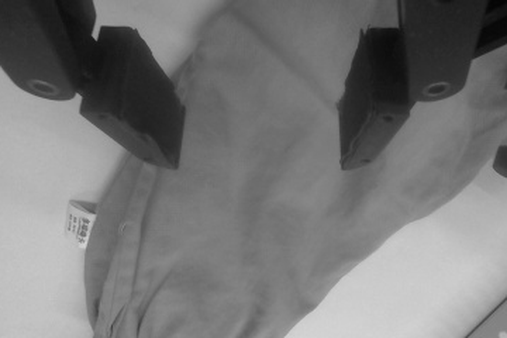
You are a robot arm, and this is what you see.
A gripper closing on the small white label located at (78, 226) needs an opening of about 15 millimeters.
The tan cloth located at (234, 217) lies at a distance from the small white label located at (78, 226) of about 95 millimeters.
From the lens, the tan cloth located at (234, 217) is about 189 millimeters away.
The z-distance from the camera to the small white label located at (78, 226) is 185 millimeters.
